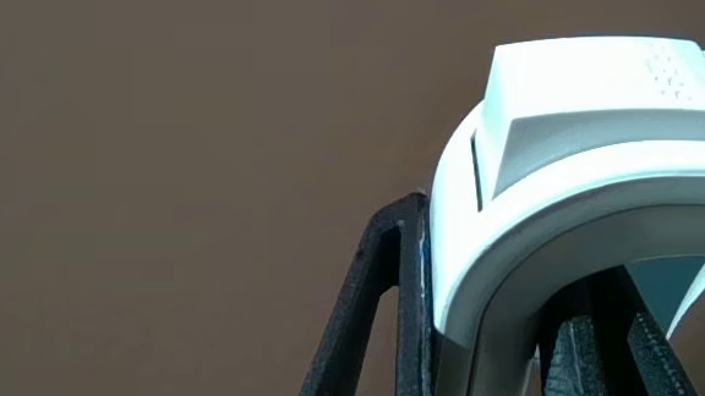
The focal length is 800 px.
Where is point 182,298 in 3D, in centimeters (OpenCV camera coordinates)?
(-10.5, 6.5, 51.2)

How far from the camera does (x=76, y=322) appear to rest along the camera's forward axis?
0.49 meters

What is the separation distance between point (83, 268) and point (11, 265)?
3.9 centimetres

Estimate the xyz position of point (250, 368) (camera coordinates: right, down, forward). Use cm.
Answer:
(-6.6, 11.4, 53.1)

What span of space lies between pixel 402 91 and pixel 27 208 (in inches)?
9.41

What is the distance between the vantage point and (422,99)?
1.761 ft

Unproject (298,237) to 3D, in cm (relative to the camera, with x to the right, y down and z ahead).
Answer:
(-3.3, 2.7, 52.7)

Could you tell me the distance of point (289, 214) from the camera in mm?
523

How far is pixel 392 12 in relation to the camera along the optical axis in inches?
20.55

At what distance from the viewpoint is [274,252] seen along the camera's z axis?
20.62 inches

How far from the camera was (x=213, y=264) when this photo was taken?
51.4 cm

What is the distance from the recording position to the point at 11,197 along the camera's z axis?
475mm

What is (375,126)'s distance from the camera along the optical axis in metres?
0.53

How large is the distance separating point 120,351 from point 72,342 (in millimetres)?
28

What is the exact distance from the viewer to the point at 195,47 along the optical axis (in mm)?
491
